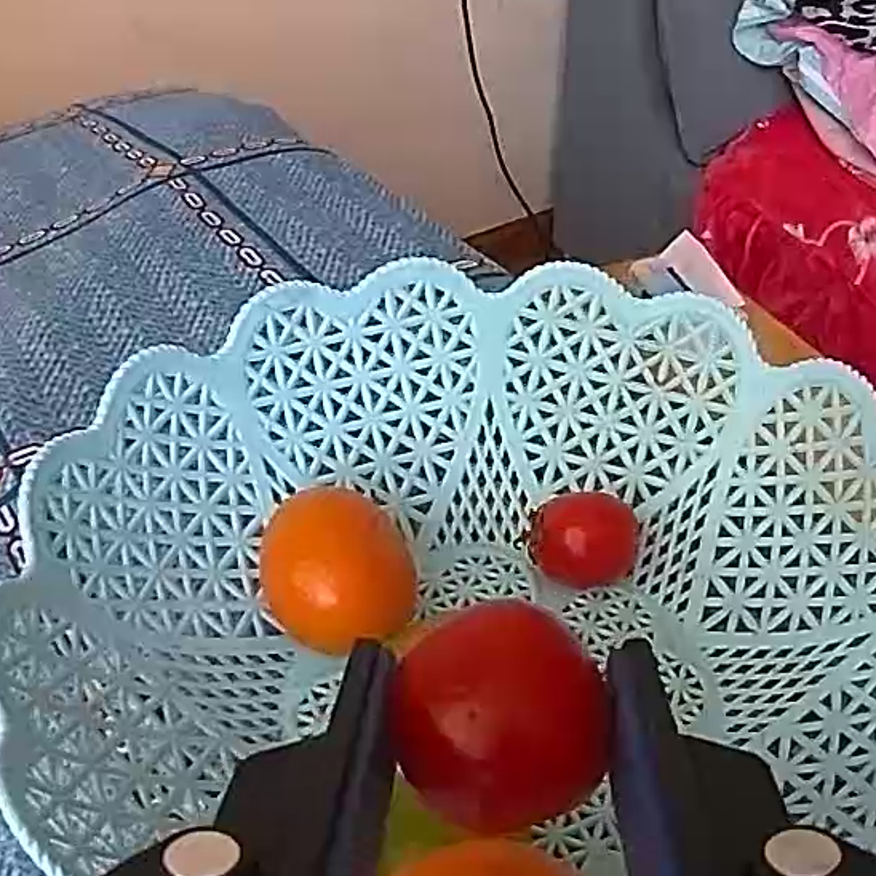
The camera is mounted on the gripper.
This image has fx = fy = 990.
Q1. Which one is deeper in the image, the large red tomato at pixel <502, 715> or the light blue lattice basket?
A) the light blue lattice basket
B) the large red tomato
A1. A)

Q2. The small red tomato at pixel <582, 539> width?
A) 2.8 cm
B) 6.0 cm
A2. A)

